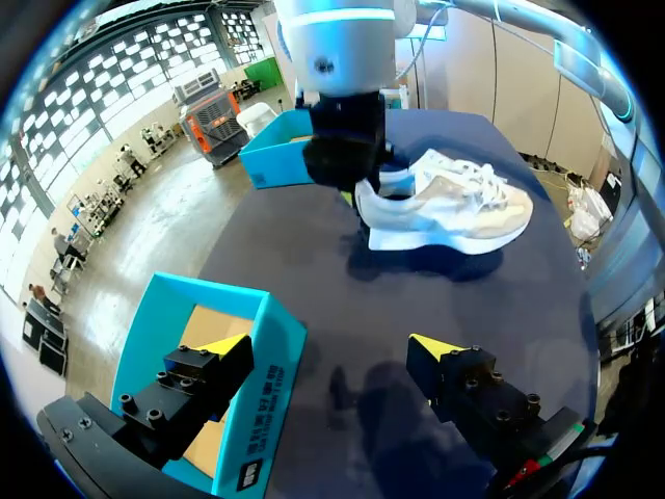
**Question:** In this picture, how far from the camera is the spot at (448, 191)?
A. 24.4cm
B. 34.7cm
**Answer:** A

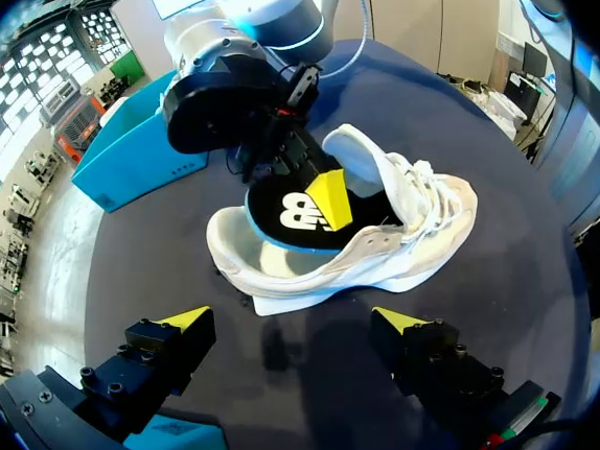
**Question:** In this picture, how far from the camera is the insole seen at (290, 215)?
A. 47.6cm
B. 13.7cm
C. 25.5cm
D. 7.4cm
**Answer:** B

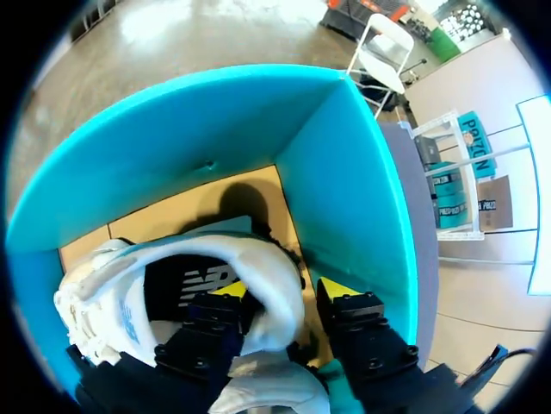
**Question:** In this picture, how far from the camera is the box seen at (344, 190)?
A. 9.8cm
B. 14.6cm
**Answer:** A

